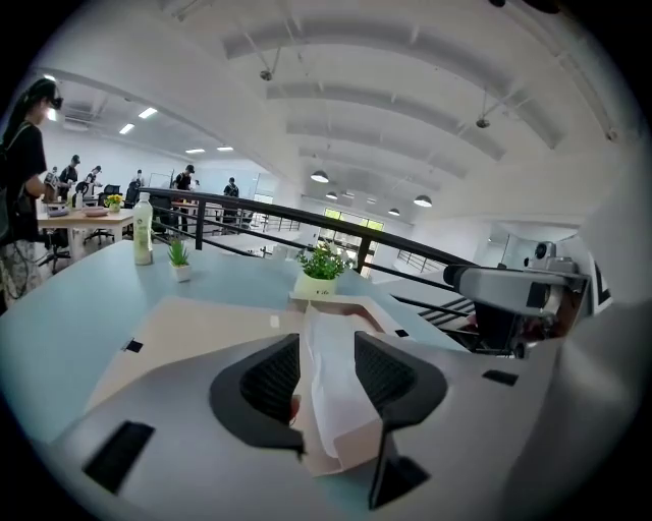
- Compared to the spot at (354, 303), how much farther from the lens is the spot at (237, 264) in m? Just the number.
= 0.18
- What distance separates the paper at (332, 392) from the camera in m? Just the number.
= 0.17
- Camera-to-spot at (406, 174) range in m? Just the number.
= 4.61
